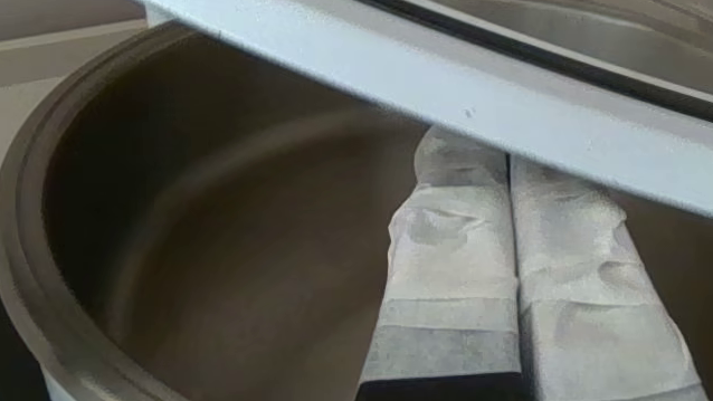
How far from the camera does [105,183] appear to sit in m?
0.312

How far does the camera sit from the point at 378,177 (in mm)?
395

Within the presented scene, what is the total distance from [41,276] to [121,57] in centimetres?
14.7

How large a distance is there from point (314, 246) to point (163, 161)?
0.082 m

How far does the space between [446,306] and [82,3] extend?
578 millimetres

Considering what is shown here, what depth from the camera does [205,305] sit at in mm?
329

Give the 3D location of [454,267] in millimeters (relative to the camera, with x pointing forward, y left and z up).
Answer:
(91, -12, -8)

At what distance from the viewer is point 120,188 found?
1.064ft

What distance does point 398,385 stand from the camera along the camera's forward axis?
0.253ft

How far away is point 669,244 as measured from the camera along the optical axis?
33.1cm

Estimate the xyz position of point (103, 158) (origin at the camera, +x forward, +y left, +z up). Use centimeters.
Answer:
(30.9, 10.2, 1.8)

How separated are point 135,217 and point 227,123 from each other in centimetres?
7.1

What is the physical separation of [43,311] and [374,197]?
216 mm

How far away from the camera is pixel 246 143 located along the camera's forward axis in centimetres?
38.9

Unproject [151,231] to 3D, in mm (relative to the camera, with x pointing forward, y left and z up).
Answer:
(341, 91, -13)

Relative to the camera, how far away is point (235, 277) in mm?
345

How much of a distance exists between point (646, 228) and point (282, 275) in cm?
17.5

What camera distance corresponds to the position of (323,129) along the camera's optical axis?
40.6cm
